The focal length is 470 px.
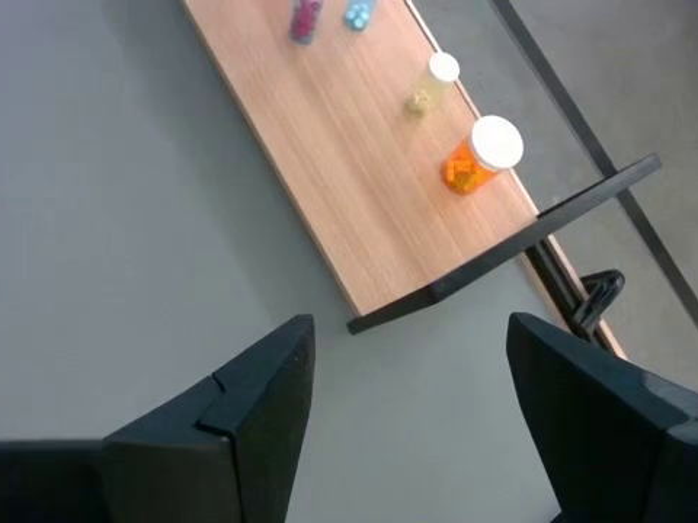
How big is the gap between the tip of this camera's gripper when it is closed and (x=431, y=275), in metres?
0.285

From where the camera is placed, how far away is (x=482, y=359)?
429 millimetres

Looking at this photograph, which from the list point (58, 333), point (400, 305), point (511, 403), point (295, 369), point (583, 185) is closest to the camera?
point (295, 369)

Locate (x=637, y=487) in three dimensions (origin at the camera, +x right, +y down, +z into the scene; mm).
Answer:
(39, 31, 61)

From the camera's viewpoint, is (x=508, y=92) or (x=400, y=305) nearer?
(x=400, y=305)

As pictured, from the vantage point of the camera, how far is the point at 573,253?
1.452m

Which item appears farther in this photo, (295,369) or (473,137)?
(473,137)

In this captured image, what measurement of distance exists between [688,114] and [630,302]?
852 millimetres

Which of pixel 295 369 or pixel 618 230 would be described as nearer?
pixel 295 369

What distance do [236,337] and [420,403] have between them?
0.166 meters

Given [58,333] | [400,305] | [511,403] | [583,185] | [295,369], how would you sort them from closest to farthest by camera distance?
[295,369] < [400,305] < [58,333] < [511,403] < [583,185]

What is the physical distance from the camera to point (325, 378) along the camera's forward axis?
395 mm

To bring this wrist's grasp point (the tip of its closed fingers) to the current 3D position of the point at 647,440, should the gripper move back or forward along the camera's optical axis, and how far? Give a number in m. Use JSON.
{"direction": "back", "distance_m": 0.050}

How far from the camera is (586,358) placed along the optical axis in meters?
0.078

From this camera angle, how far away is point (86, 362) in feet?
1.169

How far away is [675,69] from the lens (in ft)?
5.801

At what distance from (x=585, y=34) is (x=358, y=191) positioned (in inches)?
68.81

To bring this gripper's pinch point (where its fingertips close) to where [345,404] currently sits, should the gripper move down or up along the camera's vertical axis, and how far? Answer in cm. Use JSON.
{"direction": "down", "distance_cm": 10.1}

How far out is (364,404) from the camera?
0.397 m

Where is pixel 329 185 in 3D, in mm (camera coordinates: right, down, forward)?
(-15, -63, 389)

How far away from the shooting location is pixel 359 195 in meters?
0.393

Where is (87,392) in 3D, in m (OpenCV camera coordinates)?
(-0.189, 0.095, 0.352)

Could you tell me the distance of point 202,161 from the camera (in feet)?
1.356

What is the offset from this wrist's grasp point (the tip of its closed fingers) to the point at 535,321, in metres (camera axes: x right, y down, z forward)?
(0.023, -0.005, -0.011)

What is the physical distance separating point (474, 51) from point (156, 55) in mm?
1356

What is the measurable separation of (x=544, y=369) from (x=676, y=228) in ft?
6.148

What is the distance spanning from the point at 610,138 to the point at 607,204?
0.255m
